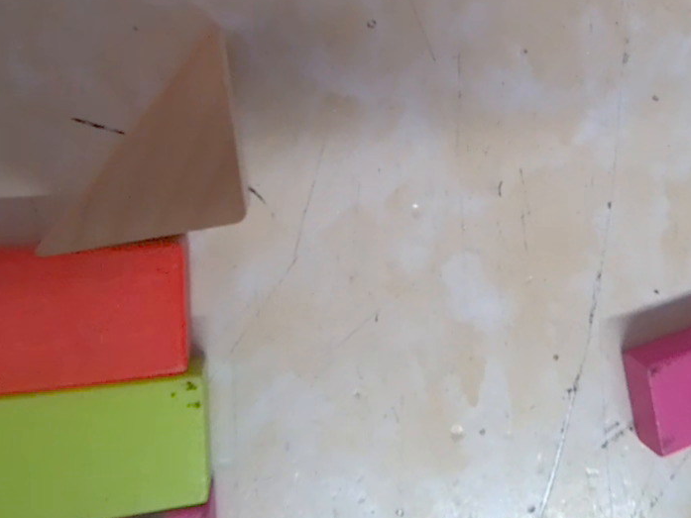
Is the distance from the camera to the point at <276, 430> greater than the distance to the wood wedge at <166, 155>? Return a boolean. True
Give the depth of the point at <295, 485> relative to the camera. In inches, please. 7.7 inches.
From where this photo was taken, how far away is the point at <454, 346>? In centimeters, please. 19.4 centimeters.
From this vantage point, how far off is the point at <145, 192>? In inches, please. 6.0 inches.
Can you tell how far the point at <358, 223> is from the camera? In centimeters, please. 18.6 centimeters.
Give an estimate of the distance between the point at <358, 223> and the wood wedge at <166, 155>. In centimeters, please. 5.6 centimeters.
